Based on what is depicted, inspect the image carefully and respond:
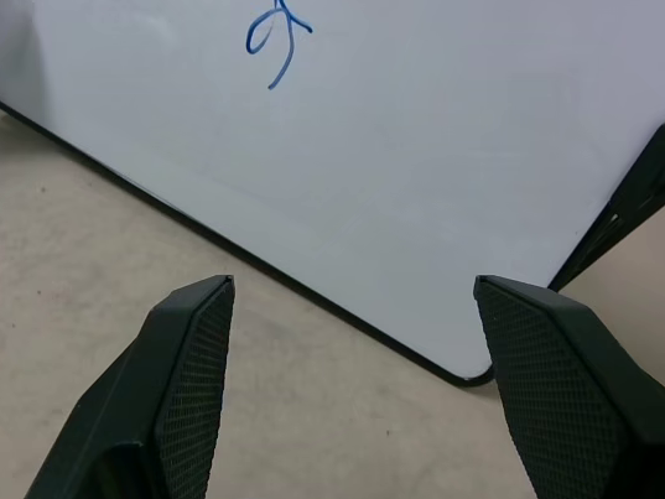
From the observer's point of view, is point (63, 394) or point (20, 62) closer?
point (63, 394)

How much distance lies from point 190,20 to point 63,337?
143 millimetres

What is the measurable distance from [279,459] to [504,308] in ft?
0.364

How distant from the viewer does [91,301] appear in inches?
7.79

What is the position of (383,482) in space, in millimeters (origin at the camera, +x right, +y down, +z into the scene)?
(18, 82, 174)

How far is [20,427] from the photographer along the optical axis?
154 millimetres

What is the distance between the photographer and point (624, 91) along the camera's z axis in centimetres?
16.5

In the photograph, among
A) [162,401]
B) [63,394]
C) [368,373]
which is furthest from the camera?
[368,373]

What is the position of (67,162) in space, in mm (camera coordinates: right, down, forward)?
(-145, -48, 257)

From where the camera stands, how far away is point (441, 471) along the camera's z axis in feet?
0.604

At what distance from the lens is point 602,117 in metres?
0.169

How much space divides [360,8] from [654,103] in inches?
4.18

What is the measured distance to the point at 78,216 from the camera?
0.755 feet

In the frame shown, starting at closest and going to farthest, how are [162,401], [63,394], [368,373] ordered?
[162,401]
[63,394]
[368,373]

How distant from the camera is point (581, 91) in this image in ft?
0.554

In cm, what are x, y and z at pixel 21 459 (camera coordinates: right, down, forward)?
(-9.7, 6.6, 14.7)

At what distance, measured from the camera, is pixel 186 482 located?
0.068 meters

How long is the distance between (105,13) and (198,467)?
224 mm

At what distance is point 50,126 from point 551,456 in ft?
0.893

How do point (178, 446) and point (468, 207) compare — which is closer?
point (178, 446)

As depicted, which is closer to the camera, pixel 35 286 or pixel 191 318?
pixel 191 318

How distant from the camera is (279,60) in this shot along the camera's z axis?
200 mm

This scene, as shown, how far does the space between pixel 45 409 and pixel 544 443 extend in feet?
0.512
